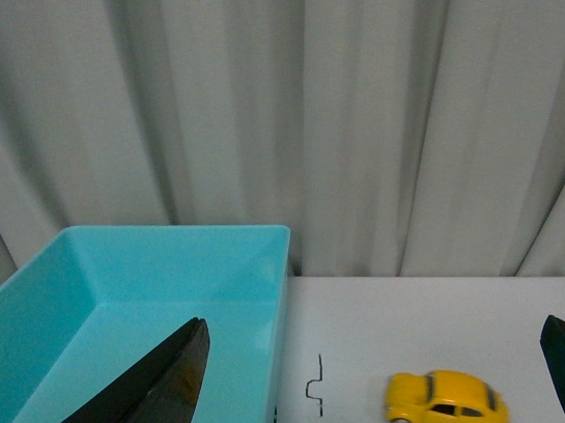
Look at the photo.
[request] How far should the hand move laterally to line up with the toy seen at <452, 403>, in centimetres? Use a full sentence.
[reply] The left-right offset of the toy seen at <452, 403> with respect to the end effector is 9.1 cm to the right.
[request] vertical offset of the toy seen at <452, 403> from the tool axis in the gripper's own frame, in centimetres? Use a full sentence.
[reply] The TCP, moving up or down in the tool frame to center on the toy seen at <452, 403>, needs to go 22.0 cm down.
[request] Camera-to-toy seen at <452, 403> range, in centimetres? Use a full sentence.
[reply] The camera sees the toy seen at <452, 403> at a depth of 33.7 cm.
